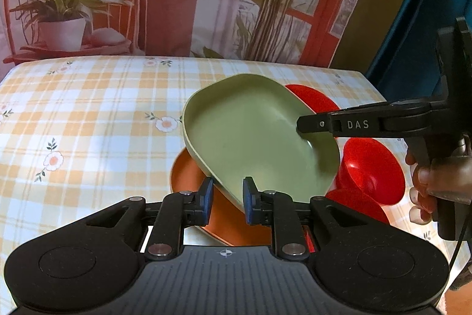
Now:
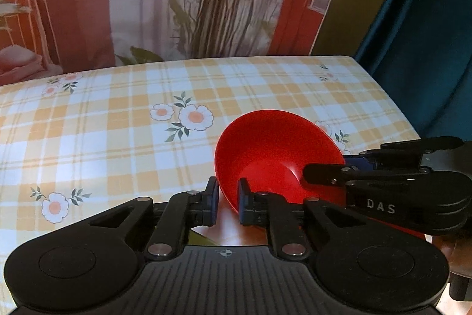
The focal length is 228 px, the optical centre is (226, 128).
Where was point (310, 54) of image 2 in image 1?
[329, 67]
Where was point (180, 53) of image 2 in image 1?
[237, 56]
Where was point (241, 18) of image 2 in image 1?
[282, 37]
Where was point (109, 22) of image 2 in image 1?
[192, 26]
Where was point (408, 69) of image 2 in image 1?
[402, 81]
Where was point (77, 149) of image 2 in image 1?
[181, 97]
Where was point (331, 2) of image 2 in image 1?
[345, 29]
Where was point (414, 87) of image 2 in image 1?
[406, 93]
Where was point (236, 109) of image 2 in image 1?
hidden
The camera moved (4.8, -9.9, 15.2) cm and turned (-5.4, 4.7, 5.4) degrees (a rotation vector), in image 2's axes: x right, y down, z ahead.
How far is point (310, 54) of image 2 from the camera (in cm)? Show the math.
Match in image 1: (329, 67)
Lens distortion: too large to triangulate
Estimated depth: about 46.0 cm
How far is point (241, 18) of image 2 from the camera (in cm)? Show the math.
Match in image 1: (282, 37)
Lens distortion: too large to triangulate
Estimated depth: about 36.6 cm
